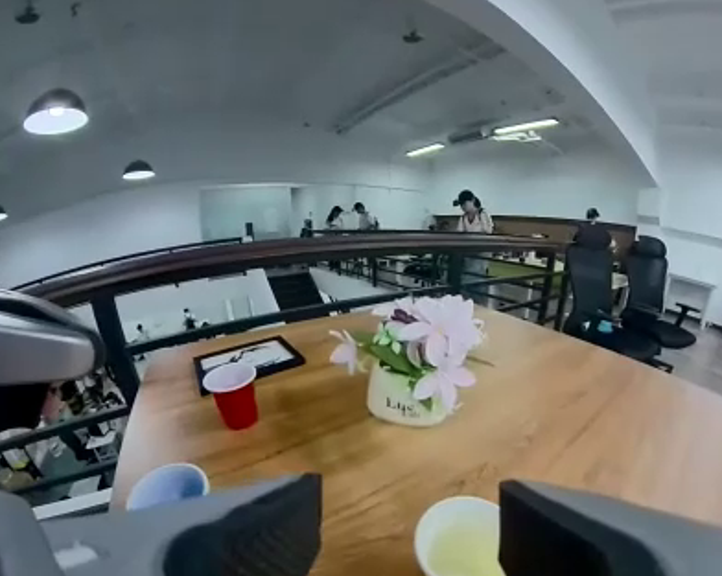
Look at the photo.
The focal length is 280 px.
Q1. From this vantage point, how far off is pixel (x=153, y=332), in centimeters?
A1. Roughly 422.8 cm.

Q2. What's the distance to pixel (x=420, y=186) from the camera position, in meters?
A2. Roughly 6.701 m.

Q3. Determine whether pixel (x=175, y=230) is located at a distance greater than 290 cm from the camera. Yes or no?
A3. Yes.

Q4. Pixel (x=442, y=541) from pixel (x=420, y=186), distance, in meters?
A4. Roughly 7.213 m.

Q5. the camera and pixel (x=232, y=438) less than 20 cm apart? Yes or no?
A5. No.

